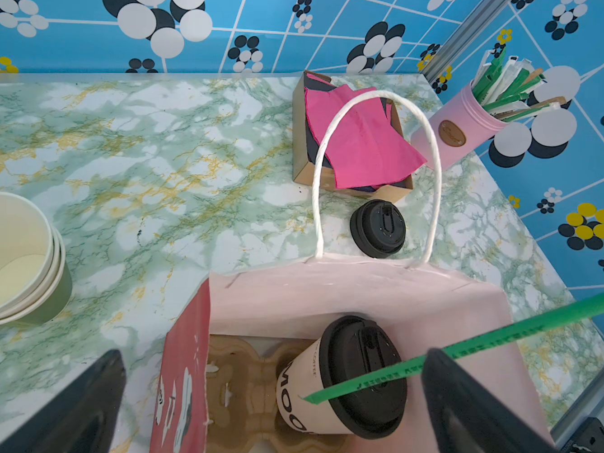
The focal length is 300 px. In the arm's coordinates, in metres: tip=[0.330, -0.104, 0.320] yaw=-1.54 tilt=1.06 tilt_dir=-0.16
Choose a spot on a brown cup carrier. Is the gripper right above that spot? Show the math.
Brown cup carrier: pixel (242, 398)
Where the gripper would land: (179, 388)
Gap right in the picture ≈ 0.065 m
Gap up in the picture ≈ -0.010 m
Picture right, in the arm's axes = (cos(yaw), sin(yaw)) = (cos(-1.54), sin(-1.54)) = (0.031, -1.000)
Picture up, in the arm's axes = (-sin(yaw), cos(yaw)) = (1.000, 0.031)
Move = gap right × picture right + gap up × picture up = 0.065 × (0.031, -1.000) + (-0.010) × (1.000, 0.031) = (-0.008, -0.065) m
Goal = tip + move = (0.330, -0.104) + (-0.008, -0.065) = (0.322, -0.169) m
Length of the move = √((-0.008)² + (-0.065)²) = 0.065 m
Lined up (within 0.02 m)? 0.065 ≥ 0.02, so no
